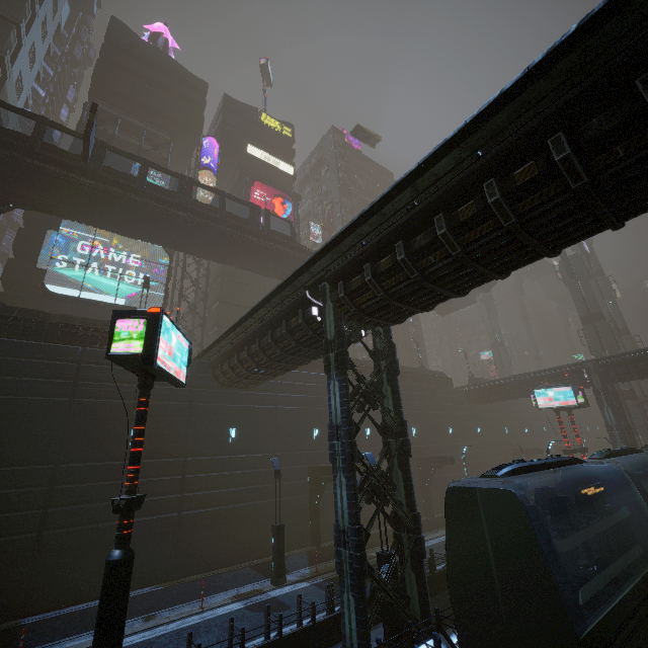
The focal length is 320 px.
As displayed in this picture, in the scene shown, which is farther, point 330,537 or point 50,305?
point 50,305

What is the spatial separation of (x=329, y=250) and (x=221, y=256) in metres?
21.7

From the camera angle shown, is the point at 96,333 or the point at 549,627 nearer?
the point at 549,627

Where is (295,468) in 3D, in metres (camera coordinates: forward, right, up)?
(22.88, -2.04, -10.19)

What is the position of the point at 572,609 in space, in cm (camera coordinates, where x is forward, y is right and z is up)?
(819, 628, -720)

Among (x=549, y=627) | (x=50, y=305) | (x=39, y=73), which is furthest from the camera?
(x=39, y=73)

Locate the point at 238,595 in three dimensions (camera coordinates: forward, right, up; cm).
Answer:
(1452, -383, -1218)

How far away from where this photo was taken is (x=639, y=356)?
26.6 meters

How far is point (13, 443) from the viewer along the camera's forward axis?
600 inches

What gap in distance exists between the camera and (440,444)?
33.0 meters

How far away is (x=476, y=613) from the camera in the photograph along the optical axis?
25.1ft

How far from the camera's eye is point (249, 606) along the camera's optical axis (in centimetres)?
1341

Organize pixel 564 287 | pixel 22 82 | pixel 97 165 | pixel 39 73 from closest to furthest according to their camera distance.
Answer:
pixel 97 165, pixel 22 82, pixel 39 73, pixel 564 287

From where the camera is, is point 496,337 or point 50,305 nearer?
point 50,305

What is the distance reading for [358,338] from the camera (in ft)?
43.7

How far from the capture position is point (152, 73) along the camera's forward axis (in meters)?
40.5

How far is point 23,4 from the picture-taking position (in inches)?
1535

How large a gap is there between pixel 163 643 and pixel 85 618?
4.97 m

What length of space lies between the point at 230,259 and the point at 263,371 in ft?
53.7

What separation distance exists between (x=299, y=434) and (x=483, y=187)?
20899 millimetres

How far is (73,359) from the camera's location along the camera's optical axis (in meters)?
17.5

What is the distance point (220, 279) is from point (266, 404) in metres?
18.8

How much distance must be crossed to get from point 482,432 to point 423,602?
32.8 metres
